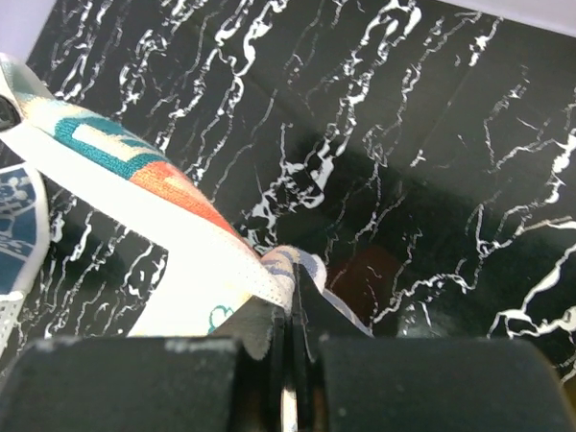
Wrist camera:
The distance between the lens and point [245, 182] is 38.1 centimetres.
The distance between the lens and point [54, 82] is 54.2 centimetres.
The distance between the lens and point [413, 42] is 33.1 centimetres.
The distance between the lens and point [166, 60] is 45.5 centimetres.
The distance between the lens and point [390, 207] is 31.8 centimetres.
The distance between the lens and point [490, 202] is 28.6 centimetres.
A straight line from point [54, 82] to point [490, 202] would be 58.3 centimetres long.
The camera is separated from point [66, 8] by 55.7 centimetres.
